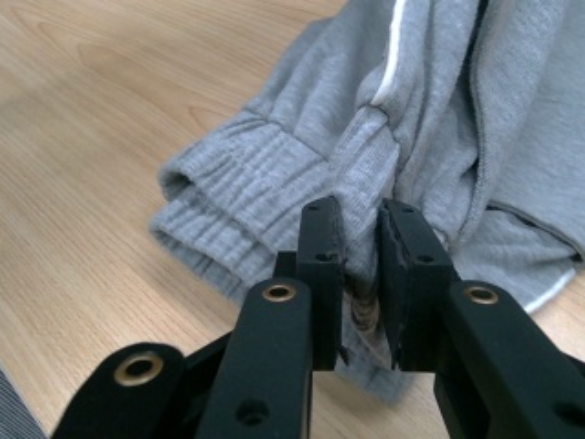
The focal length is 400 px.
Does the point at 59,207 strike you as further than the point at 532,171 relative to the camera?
Yes

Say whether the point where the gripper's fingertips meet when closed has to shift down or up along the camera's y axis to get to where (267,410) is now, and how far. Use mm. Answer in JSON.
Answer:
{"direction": "down", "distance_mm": 17}

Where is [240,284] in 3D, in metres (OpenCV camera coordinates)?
(-0.017, 0.022, 0.135)

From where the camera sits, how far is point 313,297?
0.078 meters

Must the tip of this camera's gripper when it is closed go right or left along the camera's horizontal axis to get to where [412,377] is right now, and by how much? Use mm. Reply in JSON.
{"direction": "right", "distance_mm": 19}

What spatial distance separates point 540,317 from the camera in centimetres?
13.6

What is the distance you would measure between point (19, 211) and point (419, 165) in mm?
188

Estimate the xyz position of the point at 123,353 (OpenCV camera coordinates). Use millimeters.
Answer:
(-26, 21, 63)

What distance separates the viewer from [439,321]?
76mm

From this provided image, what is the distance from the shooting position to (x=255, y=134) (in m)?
0.159

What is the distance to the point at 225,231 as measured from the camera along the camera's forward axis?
142mm

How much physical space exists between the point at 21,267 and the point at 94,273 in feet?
0.114

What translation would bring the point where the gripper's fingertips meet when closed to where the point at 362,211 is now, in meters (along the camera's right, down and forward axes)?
(0.001, -0.009, -0.003)

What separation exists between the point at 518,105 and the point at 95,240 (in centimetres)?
19.0

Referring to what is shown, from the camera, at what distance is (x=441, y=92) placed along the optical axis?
0.442 ft

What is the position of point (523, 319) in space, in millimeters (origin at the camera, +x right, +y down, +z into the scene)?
(37, 16, 61)

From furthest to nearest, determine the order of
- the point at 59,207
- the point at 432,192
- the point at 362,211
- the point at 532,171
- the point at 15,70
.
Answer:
the point at 15,70 → the point at 59,207 → the point at 532,171 → the point at 432,192 → the point at 362,211

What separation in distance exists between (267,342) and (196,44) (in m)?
0.268

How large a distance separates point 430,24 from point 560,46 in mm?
142

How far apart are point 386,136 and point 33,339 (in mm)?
151

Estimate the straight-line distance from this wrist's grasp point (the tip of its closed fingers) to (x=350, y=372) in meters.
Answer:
0.041

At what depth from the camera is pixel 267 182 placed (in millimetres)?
147

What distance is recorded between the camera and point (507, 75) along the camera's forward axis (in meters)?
0.154

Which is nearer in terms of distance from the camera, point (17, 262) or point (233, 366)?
point (233, 366)

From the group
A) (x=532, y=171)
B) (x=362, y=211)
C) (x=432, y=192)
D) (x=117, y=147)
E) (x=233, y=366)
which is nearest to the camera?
(x=233, y=366)

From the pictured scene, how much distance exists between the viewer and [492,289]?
0.229 ft

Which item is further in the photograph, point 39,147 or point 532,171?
point 39,147
